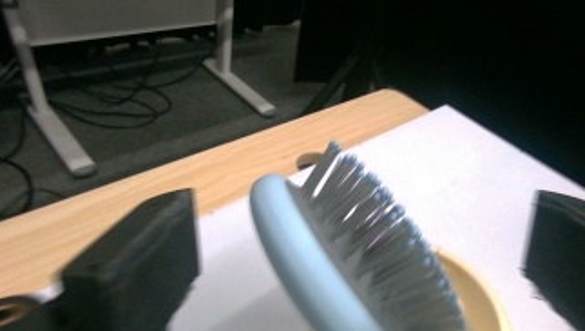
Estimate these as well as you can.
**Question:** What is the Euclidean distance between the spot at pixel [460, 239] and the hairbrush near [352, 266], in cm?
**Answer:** 30.8 cm

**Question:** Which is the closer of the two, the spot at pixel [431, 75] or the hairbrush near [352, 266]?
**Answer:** the hairbrush near [352, 266]

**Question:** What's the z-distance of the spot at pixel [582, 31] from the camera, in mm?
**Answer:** 895 mm

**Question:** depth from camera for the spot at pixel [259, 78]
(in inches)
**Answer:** 75.9 in

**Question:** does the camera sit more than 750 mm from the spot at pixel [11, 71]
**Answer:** yes

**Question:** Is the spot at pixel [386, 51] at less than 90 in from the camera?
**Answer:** yes

